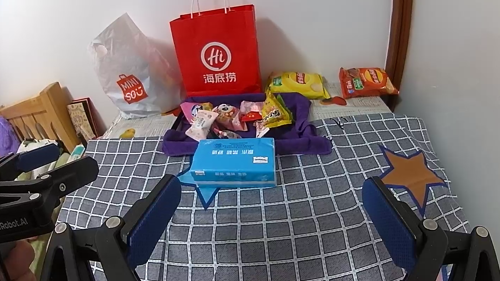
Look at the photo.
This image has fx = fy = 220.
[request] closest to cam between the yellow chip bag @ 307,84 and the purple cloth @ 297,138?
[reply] the purple cloth
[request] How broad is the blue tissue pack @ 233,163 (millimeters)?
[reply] about 93 mm
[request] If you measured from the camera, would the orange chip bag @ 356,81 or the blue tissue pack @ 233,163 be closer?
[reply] the blue tissue pack
